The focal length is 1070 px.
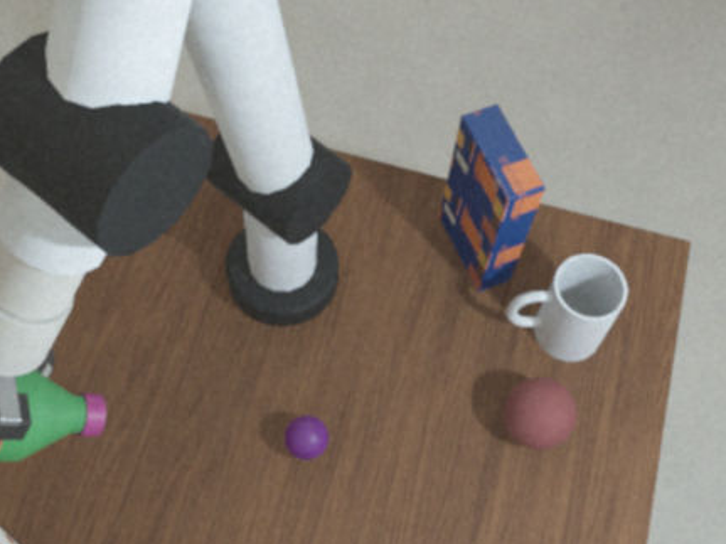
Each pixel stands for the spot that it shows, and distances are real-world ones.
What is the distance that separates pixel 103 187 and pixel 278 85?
0.22 metres

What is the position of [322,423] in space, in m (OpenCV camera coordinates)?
(-0.036, 0.137, 0.962)

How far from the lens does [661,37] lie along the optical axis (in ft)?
7.17

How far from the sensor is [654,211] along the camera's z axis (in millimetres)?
1992

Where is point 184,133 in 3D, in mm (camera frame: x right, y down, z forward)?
(-89, -69, 543)

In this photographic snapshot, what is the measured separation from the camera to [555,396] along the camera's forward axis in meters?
0.94

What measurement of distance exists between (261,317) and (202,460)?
145 millimetres

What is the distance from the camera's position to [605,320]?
0.95m

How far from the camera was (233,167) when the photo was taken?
861mm

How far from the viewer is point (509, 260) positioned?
102.2 cm

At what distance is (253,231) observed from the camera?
0.93 m

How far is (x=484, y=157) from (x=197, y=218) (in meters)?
0.32

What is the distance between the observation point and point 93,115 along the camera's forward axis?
0.53 meters

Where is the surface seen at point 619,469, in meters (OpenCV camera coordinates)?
(0.240, 0.185, 0.985)

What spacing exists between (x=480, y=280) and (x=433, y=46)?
1193 millimetres

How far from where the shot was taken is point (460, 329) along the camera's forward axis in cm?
104.3
